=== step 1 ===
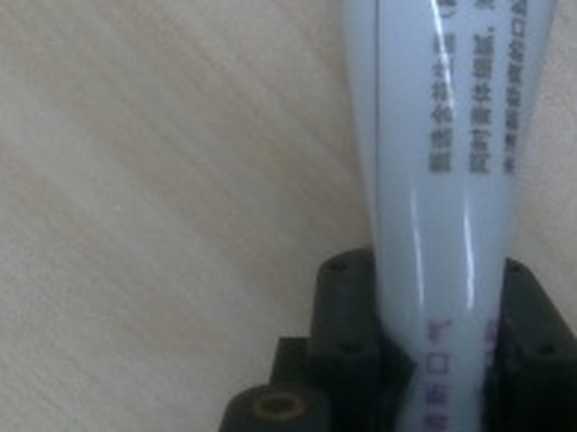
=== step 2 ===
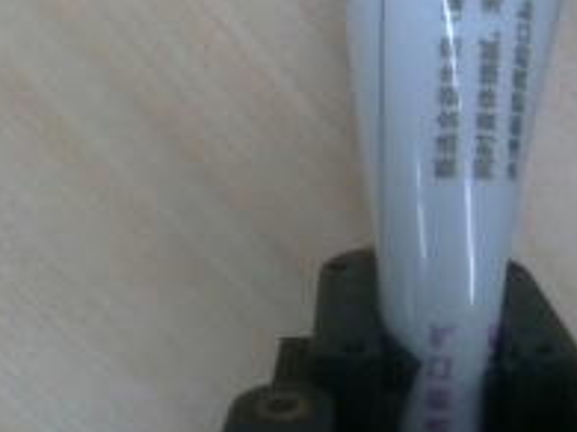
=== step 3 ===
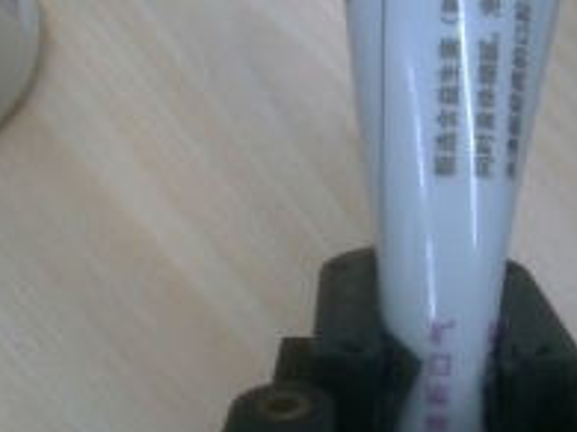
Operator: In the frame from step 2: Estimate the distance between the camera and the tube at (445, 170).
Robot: The depth is 73 millimetres.
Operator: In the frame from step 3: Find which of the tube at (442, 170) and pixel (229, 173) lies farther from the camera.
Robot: Pixel (229, 173) is further.
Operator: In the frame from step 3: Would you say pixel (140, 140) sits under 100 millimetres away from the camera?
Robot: No
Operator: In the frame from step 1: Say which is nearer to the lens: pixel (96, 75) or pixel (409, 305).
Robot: It looks like pixel (409, 305) is nearer.
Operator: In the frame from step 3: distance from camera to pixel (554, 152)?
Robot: Depth: 182 millimetres.
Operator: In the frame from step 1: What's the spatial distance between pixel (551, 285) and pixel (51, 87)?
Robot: Roughly 91 millimetres in a straight line.
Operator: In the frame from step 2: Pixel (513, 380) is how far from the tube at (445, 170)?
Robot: Around 25 millimetres.
